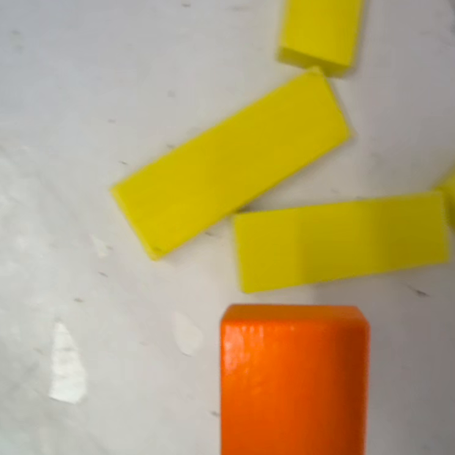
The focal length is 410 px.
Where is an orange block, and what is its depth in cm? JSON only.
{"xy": [291, 350], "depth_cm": 7.8}
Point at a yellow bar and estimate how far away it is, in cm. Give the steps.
Position in the image: (303, 245)
Opposite edges: (237, 254), (445, 227)
Span in pixels = √((445 - 237)² + (254 - 227)²) = 210 px
Real span ≈ 8.9 cm
Depth = focal length × real span / span in pixels = 410 × 8.9 / 210 = 17.4 cm
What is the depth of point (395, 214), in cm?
17.1
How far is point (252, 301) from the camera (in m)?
0.174
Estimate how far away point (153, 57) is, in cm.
15.8
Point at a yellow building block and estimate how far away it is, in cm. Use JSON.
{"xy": [315, 6], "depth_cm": 15.7}
